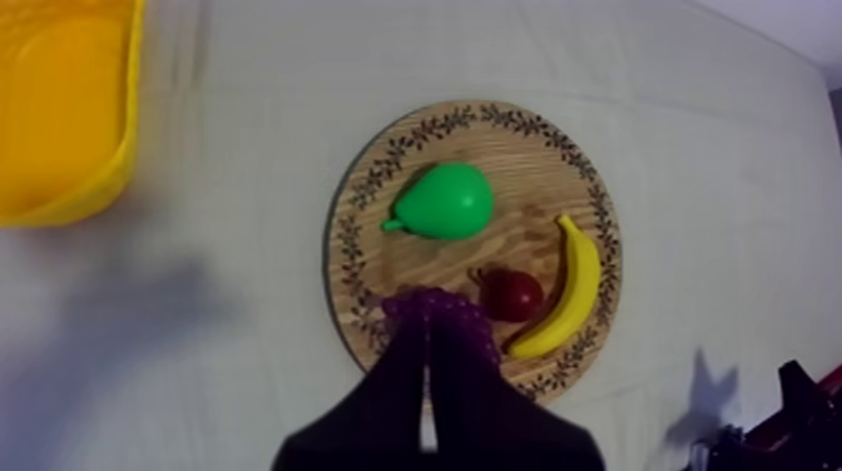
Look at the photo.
distance camera the pear near 445,201
Roughly is fine.
418 millimeters
To pick up the pear near 445,201, how wide is it across? Roughly is fine.
87 millimeters
